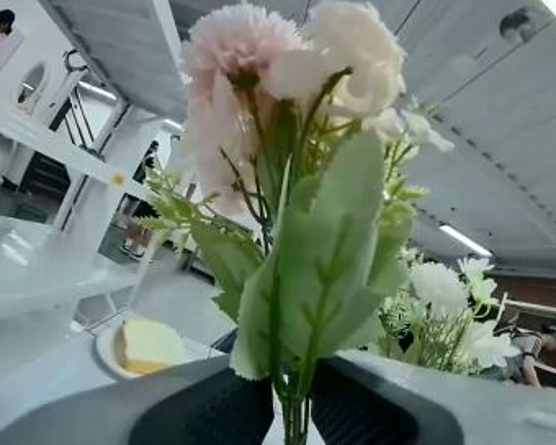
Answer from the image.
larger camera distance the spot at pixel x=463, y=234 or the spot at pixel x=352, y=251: the spot at pixel x=463, y=234
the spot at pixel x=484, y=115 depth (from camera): 5.8 ft
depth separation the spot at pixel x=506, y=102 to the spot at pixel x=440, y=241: 7.9 ft
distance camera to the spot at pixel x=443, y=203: 11.4 ft
